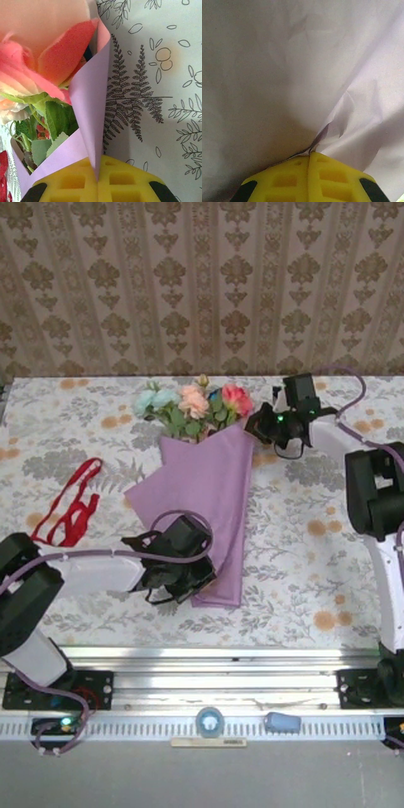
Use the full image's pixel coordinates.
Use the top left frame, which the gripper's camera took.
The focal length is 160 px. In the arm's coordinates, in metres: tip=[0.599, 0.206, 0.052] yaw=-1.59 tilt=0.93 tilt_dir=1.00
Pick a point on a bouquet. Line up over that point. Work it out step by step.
Bouquet: pixel (86, 97)
Where the gripper would land: (130, 151)
Offset right in the picture ≈ 0.009 m (as if seen from straight overhead; perspective puts the point's pixel left of the landing spot)
Offset up in the picture ≈ 0.037 m
Picture right, in the arm's axes = (cos(yaw), sin(yaw)) = (cos(-1.59), sin(-1.59)) = (-0.019, -1.000)
Picture up, in the arm's axes = (-sin(yaw), cos(yaw)) = (1.000, -0.019)
Move = offset right * picture right + offset up * picture up = 0.009 * (-0.019, -1.000) + 0.037 * (1.000, -0.019) = (0.037, -0.010) m
New position = tip + move = (0.599, 0.206) + (0.037, -0.010) = (0.636, 0.196) m
Length of the move = sqrt(0.037^2 + (-0.010)^2) = 0.038 m
Already lined up (within 0.02 m)? 0.038 >= 0.02, so no
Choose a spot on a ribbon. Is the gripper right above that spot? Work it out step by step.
Ribbon: pixel (2, 177)
Where the gripper would land: (130, 151)
Offset right in the picture ≈ -0.354 m
Offset up in the picture ≈ -0.138 m
Picture right, in the arm's axes = (cos(yaw), sin(yaw)) = (cos(-1.59), sin(-1.59)) = (-0.019, -1.000)
Picture up, in the arm's axes = (-sin(yaw), cos(yaw)) = (1.000, -0.019)
Move = offset right * picture right + offset up * picture up = -0.354 * (-0.019, -1.000) + (-0.138) * (1.000, -0.019) = (-0.131, 0.357) m
New position = tip + move = (0.599, 0.206) + (-0.131, 0.357) = (0.468, 0.563) m
Length of the move = sqrt((-0.131)^2 + 0.357^2) = 0.380 m
Lined up (within 0.02 m)? 0.380 >= 0.02, so no
